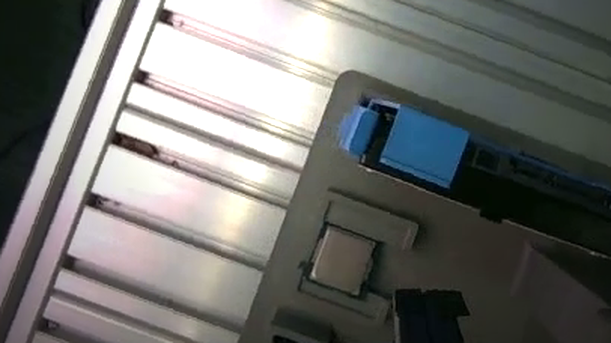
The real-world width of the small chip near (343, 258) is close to 3 cm.
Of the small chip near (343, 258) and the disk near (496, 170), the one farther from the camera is the small chip.
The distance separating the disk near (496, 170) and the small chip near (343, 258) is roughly 16 cm.
